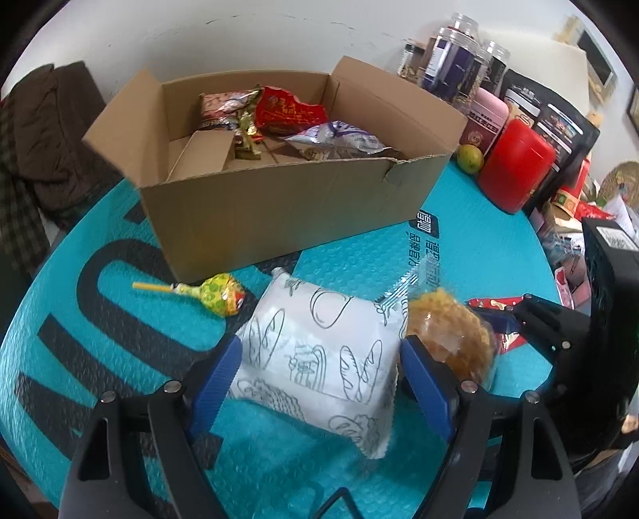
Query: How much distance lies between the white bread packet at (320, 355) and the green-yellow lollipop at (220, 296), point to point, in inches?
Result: 2.7 in
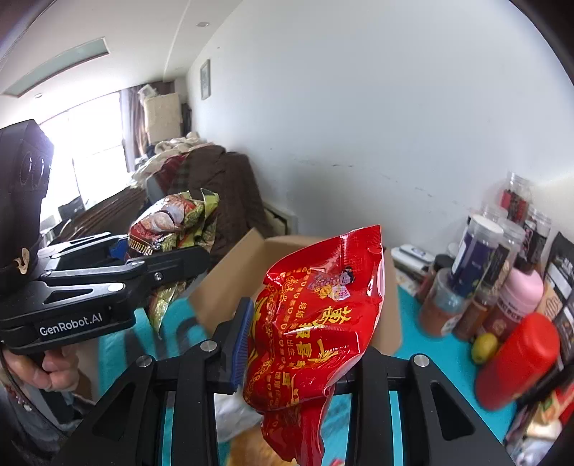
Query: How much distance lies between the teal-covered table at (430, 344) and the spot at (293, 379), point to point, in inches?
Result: 14.8 in
